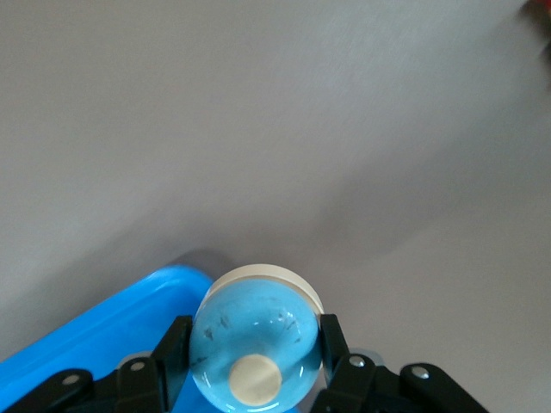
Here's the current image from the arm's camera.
### How much distance separates the camera from the spot at <96, 68> (inches)? Answer in a sentence.
The distance from the camera to the spot at <96, 68> is 11 inches.

### Find the distance between the spot at <62, 119> and the camera. In inches, please. Answer in a sentence.
As far as I can tell, the spot at <62, 119> is 11 inches from the camera.

### Report the depth value at the spot at <431, 82>. In inches, please. Answer in a sentence.
As far as I can tell, the spot at <431, 82> is 10 inches from the camera.

### What is the true 3D distance from the spot at <62, 119> to the spot at <490, 48> (inches)? Answer in a sentence.
The distance separating the spot at <62, 119> and the spot at <490, 48> is roughly 14 inches.

### Can you estimate how far the spot at <96, 68> is from the spot at <431, 82> (inches)? Answer in a sentence.
distance from the spot at <431, 82> to the spot at <96, 68> is roughly 11 inches

### Can you measure the spot at <220, 169> to the spot at <445, 283> (inches)? Answer in a sentence.
Taking depth into account, the spot at <220, 169> and the spot at <445, 283> are 8 inches apart.

